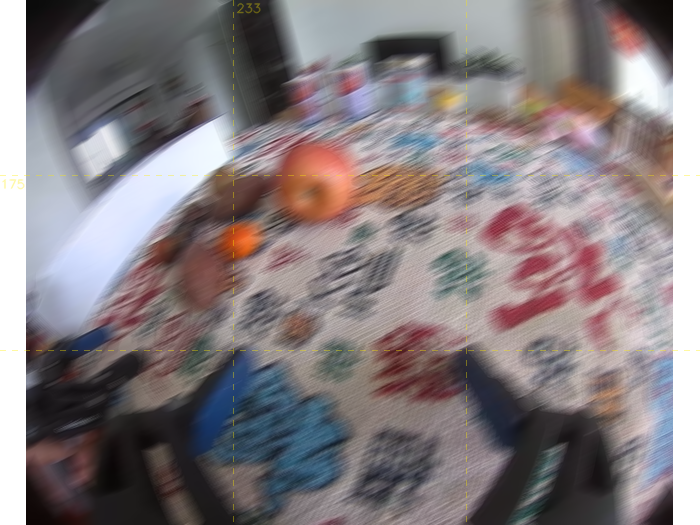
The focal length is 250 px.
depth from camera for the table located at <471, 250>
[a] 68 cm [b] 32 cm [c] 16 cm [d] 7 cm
[c] 16 cm
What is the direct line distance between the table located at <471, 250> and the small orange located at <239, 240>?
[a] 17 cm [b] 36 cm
[a] 17 cm
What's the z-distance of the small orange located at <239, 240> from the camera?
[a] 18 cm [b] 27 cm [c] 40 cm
[a] 18 cm
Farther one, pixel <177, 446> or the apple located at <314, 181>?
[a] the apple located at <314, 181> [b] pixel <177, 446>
[a] the apple located at <314, 181>
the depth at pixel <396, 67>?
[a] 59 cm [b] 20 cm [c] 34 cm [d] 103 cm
[c] 34 cm
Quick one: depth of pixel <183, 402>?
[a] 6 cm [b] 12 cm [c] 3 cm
[a] 6 cm
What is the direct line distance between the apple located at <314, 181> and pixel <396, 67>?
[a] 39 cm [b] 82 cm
[a] 39 cm
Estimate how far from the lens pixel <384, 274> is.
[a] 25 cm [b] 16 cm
[b] 16 cm
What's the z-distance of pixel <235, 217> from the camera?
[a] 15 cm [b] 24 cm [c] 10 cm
[b] 24 cm
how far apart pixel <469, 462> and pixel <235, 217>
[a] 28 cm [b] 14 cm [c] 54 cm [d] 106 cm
[a] 28 cm
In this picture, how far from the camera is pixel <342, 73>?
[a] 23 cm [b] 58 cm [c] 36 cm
[c] 36 cm
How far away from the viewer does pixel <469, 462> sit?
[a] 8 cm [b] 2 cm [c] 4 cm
[a] 8 cm
